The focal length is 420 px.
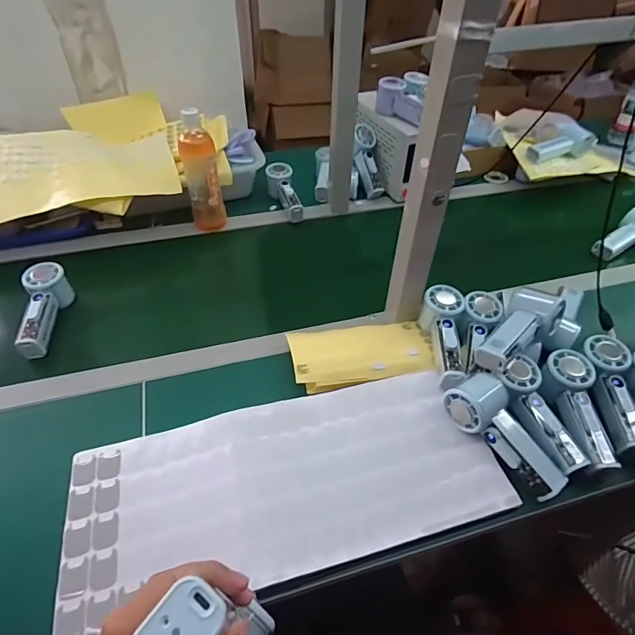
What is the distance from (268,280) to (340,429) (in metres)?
0.585

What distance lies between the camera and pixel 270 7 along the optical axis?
224.6 cm

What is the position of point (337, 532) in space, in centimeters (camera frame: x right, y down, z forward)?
(2.2, 22.7, 44.2)

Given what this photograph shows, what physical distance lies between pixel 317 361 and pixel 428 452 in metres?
0.179

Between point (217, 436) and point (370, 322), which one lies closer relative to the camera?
point (217, 436)

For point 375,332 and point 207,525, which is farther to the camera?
point 375,332

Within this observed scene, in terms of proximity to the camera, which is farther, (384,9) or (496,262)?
(384,9)

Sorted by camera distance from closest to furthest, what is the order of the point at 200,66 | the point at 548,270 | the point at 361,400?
1. the point at 361,400
2. the point at 200,66
3. the point at 548,270

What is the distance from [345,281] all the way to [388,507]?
62.5cm

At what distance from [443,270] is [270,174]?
2.118 feet

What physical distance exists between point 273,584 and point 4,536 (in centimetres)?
34.6

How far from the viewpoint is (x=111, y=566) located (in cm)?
41.0

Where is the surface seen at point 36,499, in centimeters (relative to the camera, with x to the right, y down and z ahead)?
(-36.3, 23.5, 54.1)

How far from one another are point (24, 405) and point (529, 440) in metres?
0.653

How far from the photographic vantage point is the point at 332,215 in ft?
2.894

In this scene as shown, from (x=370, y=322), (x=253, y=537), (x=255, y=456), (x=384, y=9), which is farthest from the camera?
(x=384, y=9)

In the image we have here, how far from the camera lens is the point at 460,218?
3.858 ft

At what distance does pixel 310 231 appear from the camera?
3.196 ft

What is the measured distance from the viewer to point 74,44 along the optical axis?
82.7 cm

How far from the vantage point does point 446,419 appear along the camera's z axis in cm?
53.3

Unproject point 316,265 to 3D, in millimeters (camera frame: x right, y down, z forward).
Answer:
(-3, -125, 1012)

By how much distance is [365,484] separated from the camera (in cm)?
48.5

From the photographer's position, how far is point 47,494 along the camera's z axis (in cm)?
55.2
